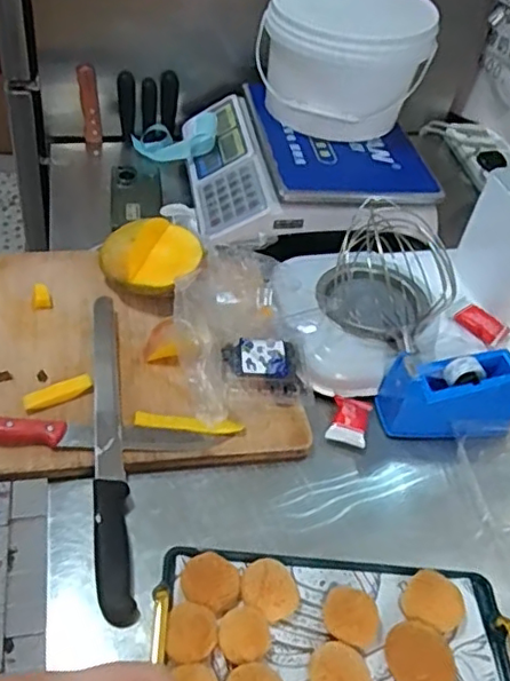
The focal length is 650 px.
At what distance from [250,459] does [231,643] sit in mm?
187

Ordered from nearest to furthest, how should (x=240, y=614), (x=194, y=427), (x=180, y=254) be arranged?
(x=240, y=614) < (x=194, y=427) < (x=180, y=254)

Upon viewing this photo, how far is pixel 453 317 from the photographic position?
0.805 metres

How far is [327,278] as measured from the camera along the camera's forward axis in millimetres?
840

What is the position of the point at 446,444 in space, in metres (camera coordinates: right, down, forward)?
(0.207, 0.113, 0.739)

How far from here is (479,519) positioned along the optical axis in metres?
0.688

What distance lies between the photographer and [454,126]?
1.165m

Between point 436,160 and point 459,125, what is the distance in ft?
0.268

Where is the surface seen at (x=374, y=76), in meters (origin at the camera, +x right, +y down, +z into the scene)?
(0.162, -0.362, 0.895)

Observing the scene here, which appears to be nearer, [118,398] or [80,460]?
[80,460]

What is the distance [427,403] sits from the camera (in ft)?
2.313

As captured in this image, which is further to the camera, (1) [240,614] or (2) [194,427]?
(2) [194,427]

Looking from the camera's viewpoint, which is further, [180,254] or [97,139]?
[97,139]

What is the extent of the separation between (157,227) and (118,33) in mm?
773

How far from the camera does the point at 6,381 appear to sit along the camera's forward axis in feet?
2.251

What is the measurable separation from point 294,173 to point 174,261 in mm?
216

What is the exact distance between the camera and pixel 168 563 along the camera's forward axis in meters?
0.588

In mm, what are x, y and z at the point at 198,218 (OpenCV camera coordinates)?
(-82, -176, 920)

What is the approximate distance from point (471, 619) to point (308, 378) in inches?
10.95

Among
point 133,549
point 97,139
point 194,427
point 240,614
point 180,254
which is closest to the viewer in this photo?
point 240,614

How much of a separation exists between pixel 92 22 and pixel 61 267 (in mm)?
770

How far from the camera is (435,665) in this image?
1.804 ft

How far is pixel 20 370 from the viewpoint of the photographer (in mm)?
699
